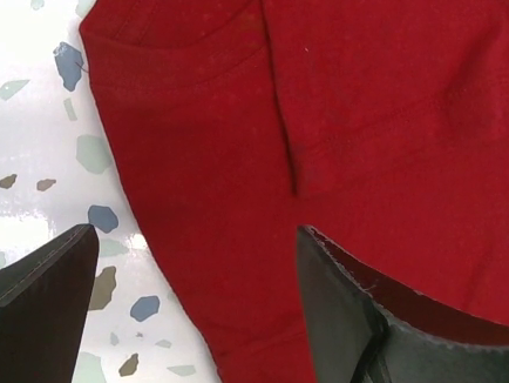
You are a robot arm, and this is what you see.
Turning the image 90 degrees counterclockwise, in which half would the red cloth at (x=374, y=87) land, bottom or top?
A) bottom B) top
Answer: B
Which way should the red cloth at (x=374, y=87) slide to reach the nearer side edge of the photo, left or right?
A) right B) left
Answer: A
